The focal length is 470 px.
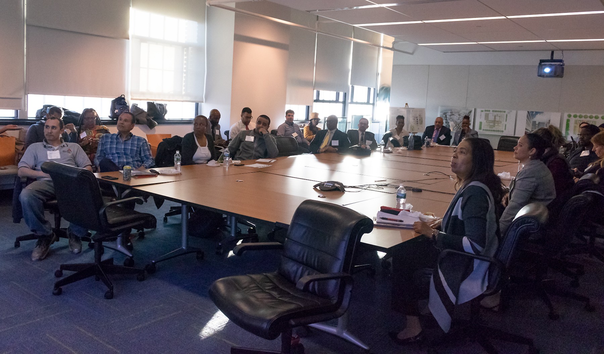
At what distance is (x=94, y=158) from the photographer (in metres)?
5.50

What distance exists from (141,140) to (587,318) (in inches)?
162

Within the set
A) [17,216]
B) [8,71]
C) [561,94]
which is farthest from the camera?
[561,94]

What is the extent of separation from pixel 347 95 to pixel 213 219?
868 centimetres

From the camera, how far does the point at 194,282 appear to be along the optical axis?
11.3 feet

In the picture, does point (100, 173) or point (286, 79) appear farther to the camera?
point (286, 79)

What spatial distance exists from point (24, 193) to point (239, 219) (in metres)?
1.83

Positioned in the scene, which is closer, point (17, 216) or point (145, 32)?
point (17, 216)

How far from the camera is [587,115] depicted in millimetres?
11695

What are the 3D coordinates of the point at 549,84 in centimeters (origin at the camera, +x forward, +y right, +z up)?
(1205, 633, 237)

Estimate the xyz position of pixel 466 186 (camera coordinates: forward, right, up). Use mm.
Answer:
(2424, 850, -48)

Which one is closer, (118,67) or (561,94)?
(118,67)

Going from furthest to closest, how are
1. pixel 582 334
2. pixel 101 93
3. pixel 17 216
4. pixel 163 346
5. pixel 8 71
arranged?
pixel 101 93, pixel 8 71, pixel 17 216, pixel 582 334, pixel 163 346

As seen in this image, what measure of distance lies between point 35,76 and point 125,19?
1657 mm

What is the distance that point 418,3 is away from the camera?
6.73 m

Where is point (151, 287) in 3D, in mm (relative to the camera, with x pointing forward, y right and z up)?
(3316, -1063, -781)

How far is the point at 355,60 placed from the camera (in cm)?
1227

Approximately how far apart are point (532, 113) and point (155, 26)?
9654 millimetres

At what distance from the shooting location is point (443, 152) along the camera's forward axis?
821 cm

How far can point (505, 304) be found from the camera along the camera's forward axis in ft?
10.8

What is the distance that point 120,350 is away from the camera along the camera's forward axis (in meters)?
2.44

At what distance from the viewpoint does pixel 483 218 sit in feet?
7.61

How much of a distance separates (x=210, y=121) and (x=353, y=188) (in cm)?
491
